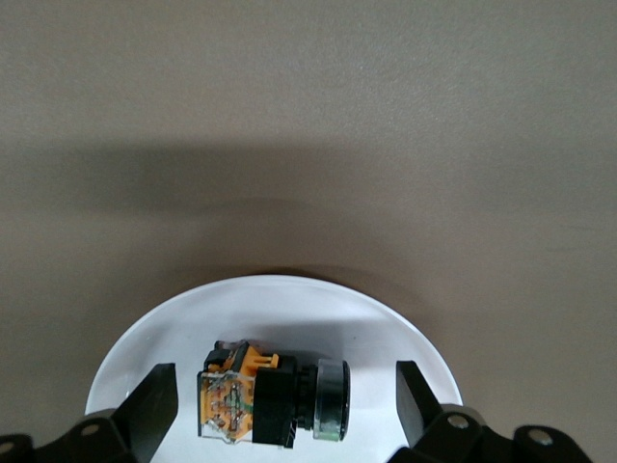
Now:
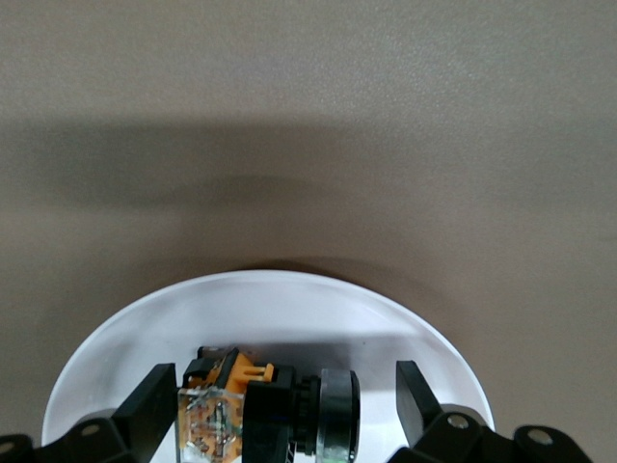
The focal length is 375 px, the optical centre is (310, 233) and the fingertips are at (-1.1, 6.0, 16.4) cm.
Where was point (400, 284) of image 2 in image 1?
[384, 287]
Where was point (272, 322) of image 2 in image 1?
[277, 319]
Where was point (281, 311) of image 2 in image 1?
[285, 309]
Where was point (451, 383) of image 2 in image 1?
[428, 373]
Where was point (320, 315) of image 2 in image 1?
[318, 313]
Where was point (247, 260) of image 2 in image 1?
[256, 267]
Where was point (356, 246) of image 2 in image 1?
[347, 256]
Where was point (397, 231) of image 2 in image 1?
[381, 243]
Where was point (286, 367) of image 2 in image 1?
[288, 357]
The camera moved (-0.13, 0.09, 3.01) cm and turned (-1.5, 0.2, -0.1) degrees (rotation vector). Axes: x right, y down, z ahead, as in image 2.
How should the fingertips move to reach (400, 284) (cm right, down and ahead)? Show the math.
In image 1: (384, 287)
Lens distortion: small
With the camera's turn undone = (384, 287) rotated by (1.5, -0.2, 0.1) degrees = (382, 277)
Shift in x = 382 − 400 = -18 px
Pixels from centre = 382 − 310 = 72 px
Depth = (focal length × move right − pixels from centre × move ahead) / shift = (375 × (-0.13) − 72 × 3.01) / (-18) = (-48.75 − 216.72) / (-18) = -265.47 / (-18) = 14.7 cm
Right of the camera = (x − centre x) × depth / focal length = (400 − 310) × 14.7 / 375 = 3.5 cm
Down from the camera = (y − centre y) × depth / focal length = (284 − 233) × 14.7 / 375 = 2.0 cm
Offset = (right, down, depth) − fingertips = (3.5, 2.0, 14.7) − (-1.1, 6.0, 16.4) = (4.6, -4.0, -1.7) cm
Is that point where the fingertips would close? no
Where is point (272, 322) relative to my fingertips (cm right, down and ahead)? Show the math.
In image 1: (277, 319)
Lens distortion: small
With the camera's turn undone = (277, 319) rotated by (1.5, -0.2, 0.1) degrees = (276, 309)
Shift in y = 309 − 322 = -13 px
Pixels from centre = 309 − 233 = 76 px
Depth = (focal length × move down − pixels from centre × move ahead) / shift = (375 × 0.09 − 76 × 3.01) / (-13) = (33.75 − 228.76) / (-13) = -195.01 / (-13) = 15.0 cm
Right of the camera = (x − centre x) × depth / focal length = (272 − 310) × 15.0 / 375 = -1.5 cm
Down from the camera = (y − centre y) × depth / focal length = (322 − 233) × 15.0 / 375 = 3.6 cm
Offset = (right, down, depth) − fingertips = (-1.5, 3.6, 15.0) − (-1.1, 6.0, 16.4) = (-0.4, -2.4, -1.4) cm
Is that point where the fingertips would close? no
